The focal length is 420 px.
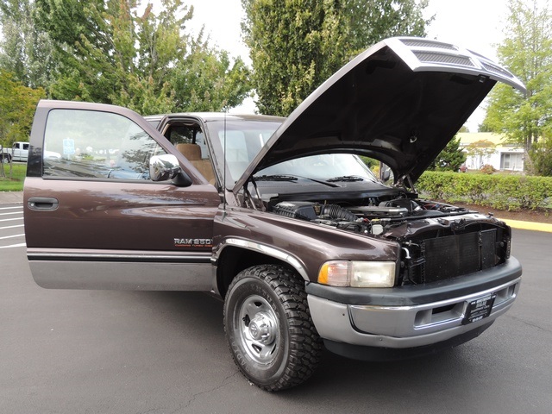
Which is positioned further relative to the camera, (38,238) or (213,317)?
(213,317)

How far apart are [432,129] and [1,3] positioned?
112 ft

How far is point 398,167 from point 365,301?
2421 mm

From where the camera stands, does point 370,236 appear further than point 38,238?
No

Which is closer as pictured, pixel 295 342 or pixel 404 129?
pixel 295 342

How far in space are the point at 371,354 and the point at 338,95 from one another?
5.72ft

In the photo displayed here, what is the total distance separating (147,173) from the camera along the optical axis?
11.4 feet

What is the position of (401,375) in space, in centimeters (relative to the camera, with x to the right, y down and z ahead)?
(92, 124, 312)

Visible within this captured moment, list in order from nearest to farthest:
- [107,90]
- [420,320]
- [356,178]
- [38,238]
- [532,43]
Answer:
[420,320] < [38,238] < [356,178] < [107,90] < [532,43]

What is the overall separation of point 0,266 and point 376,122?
18.3 feet

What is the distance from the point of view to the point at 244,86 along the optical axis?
1493 cm

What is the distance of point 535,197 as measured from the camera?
435 inches

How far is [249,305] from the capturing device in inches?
118

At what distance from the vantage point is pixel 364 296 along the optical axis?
2.34 m

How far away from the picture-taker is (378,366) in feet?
10.7

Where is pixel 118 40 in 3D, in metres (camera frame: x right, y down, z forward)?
(-5.10, -5.41, 13.74)

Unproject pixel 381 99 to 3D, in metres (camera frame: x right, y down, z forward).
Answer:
(0.84, -0.85, 3.37)

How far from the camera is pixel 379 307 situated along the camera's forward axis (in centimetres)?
231

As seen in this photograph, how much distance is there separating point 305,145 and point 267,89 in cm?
932

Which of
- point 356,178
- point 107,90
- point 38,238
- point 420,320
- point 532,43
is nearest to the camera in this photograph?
point 420,320

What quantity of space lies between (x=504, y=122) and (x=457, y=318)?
794 inches

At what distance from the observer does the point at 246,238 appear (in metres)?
2.94

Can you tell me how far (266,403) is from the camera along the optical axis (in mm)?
2725
